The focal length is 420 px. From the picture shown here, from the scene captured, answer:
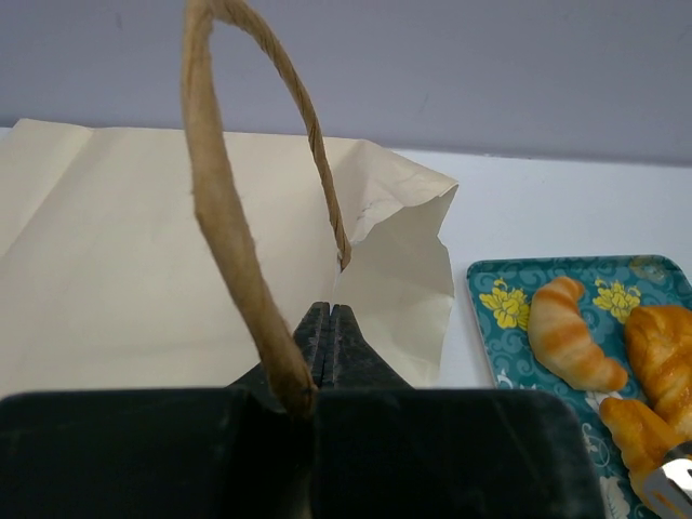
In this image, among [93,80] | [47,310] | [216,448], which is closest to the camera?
[216,448]

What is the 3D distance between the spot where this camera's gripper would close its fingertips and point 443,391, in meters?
0.12

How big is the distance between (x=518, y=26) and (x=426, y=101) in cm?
11.4

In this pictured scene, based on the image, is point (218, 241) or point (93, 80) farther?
point (93, 80)

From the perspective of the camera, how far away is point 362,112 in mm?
485

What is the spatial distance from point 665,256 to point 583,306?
153mm

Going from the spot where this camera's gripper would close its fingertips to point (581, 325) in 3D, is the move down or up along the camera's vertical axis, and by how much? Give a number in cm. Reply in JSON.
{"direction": "down", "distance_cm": 3.9}

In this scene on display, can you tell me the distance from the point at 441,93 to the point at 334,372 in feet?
1.48

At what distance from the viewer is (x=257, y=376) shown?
0.09m

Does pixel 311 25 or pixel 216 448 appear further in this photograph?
pixel 311 25

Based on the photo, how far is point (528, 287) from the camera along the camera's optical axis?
1.464 feet

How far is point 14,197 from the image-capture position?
41.6cm

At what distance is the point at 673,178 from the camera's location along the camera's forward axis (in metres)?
0.58

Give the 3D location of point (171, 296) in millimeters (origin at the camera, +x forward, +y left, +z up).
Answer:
(383, 162, -28)

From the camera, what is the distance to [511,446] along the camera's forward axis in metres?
0.03

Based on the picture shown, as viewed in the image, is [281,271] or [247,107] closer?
[281,271]

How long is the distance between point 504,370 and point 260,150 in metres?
0.35

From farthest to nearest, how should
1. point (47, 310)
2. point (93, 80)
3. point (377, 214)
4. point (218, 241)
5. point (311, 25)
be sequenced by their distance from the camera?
point (93, 80) → point (311, 25) → point (47, 310) → point (377, 214) → point (218, 241)

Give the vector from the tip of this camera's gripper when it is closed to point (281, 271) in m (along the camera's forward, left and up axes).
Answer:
(0.262, 0.060, 0.010)

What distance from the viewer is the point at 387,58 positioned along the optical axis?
426mm

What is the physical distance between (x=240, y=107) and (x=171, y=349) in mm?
272

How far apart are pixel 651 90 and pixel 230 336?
1.764 feet

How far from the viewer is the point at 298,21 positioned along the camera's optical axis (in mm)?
387

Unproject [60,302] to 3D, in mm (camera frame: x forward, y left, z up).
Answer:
(366, 253, -32)

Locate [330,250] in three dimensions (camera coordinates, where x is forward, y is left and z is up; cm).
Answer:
(43.6, 1.9, 1.6)

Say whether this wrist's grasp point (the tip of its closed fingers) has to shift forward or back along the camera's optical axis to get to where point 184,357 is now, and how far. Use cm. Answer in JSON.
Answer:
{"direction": "forward", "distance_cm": 20.7}

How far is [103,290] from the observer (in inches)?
14.85
